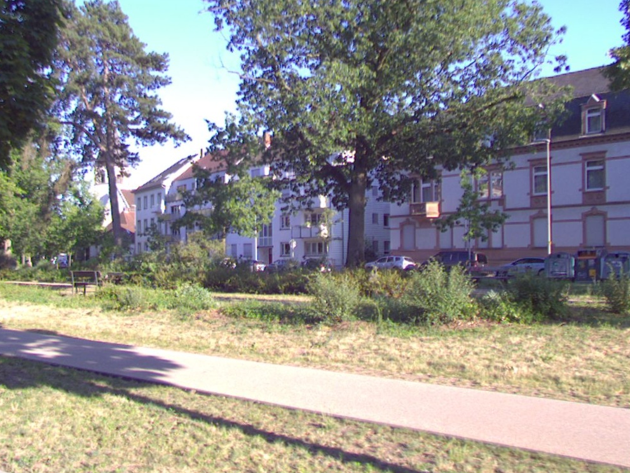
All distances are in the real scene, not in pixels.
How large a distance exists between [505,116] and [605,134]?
17.6 meters

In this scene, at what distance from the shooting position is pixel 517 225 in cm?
4867

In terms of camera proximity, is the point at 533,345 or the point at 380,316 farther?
the point at 380,316

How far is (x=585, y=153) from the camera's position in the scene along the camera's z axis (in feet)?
150

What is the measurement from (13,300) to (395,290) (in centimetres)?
1202

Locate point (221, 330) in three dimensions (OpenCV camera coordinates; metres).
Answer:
(-1.81, 1.77, 12.10)

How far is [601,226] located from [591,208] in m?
1.34

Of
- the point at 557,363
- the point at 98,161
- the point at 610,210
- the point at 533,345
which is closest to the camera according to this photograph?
the point at 557,363

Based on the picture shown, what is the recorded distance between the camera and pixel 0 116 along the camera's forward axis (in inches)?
275

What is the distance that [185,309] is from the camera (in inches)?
543

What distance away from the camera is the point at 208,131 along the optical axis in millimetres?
54143

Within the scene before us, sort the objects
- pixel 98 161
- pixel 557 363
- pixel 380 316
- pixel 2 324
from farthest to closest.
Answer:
pixel 98 161 → pixel 2 324 → pixel 380 316 → pixel 557 363

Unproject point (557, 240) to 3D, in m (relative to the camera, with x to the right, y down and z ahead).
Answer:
(17.20, 0.27, 46.69)

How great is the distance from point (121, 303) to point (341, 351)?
7045 millimetres

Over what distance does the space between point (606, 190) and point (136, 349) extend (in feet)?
135

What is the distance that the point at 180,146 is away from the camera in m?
51.9

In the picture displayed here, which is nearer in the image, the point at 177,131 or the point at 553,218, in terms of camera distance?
the point at 553,218

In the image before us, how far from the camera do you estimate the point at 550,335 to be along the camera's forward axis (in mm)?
9944

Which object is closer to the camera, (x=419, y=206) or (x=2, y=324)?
(x=2, y=324)

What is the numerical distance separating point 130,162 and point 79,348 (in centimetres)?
4599

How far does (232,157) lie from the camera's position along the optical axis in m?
55.2

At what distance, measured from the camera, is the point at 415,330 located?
10901mm

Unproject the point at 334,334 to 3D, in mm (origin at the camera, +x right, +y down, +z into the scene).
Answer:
(315, 1665, 11100)
